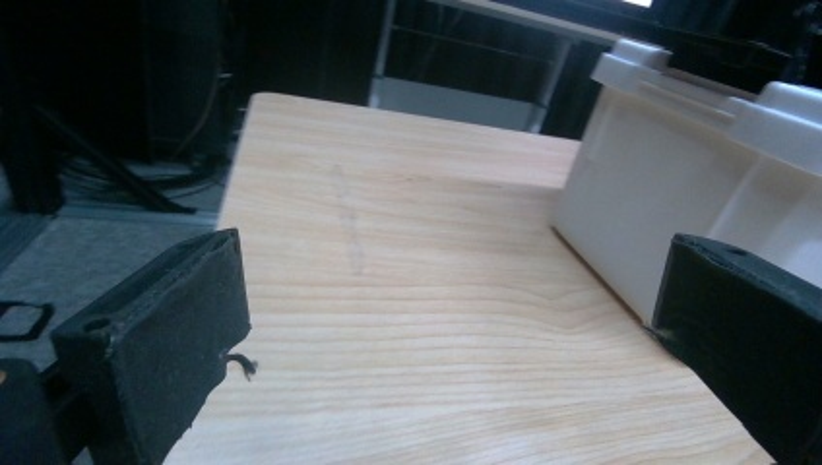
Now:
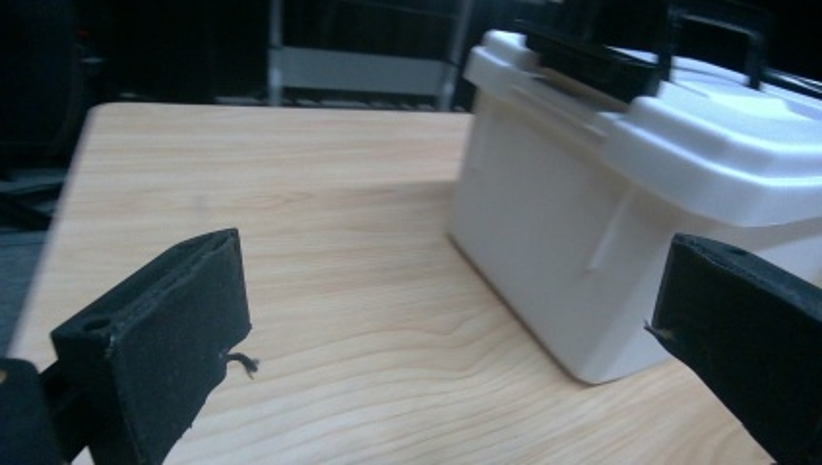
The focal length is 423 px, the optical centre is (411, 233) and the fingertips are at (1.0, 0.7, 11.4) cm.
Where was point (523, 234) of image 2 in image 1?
[635, 218]
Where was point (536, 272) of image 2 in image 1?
[644, 252]
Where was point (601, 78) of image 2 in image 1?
[736, 64]
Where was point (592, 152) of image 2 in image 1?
[717, 133]
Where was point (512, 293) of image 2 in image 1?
[616, 276]
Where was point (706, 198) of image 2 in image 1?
out of view
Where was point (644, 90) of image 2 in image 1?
[778, 77]
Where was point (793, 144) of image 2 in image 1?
out of view
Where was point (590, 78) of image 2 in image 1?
[724, 65]
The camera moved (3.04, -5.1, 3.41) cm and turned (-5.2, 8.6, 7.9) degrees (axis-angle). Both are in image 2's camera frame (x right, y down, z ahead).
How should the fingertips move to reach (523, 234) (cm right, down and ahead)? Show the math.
Same point in image 1: (635, 218)
Lens distortion: small
Without the rotation = (635, 218) rotated by (5.2, -8.6, -7.9) degrees = (555, 157)
Disparity in y = 157 − 234 = -77 px
Pixels from centre = 157 − 233 = -76 px
Depth = (focal length × move down − pixels from centre × move ahead) / disparity = (423 × (-5.1) − (-76) × 3.41) / (-77) = (-2157.3 − (-259.16)) / (-77) = -1898.14 / (-77) = 24.7 cm
Right of the camera = (x − centre x) × depth / focal length = (523 − 411) × 24.7 / 423 = 6.5 cm
Down from the camera = (y − centre y) × depth / focal length = (234 − 233) × 24.7 / 423 = 0.1 cm
From the fingertips = (right, down, depth) − fingertips = (6.5, 0.1, 24.7) − (1.0, 0.7, 11.4) = (5.5, -0.6, 13.3) cm
Is that point where the fingertips would close? no
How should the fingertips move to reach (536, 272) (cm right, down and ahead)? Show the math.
Same point in image 1: (644, 252)
Lens distortion: small
Without the rotation = (644, 252) rotated by (5.2, -8.6, -7.9) degrees = (566, 188)
Disparity in y = 188 − 272 = -84 px
Pixels from centre = 188 − 233 = -45 px
Depth = (focal length × move down − pixels from centre × move ahead) / disparity = (423 × (-5.1) − (-45) × 3.41) / (-84) = (-2157.3 − (-153.45)) / (-84) = -2003.85 / (-84) = 23.9 cm
Right of the camera = (x − centre x) × depth / focal length = (536 − 411) × 23.9 / 423 = 7.1 cm
Down from the camera = (y − centre y) × depth / focal length = (272 − 233) × 23.9 / 423 = 2.2 cm
From the fingertips = (right, down, depth) − fingertips = (7.1, 2.2, 23.9) − (1.0, 0.7, 11.4) = (6.1, 1.5, 12.5) cm
Is that point where the fingertips would close? no
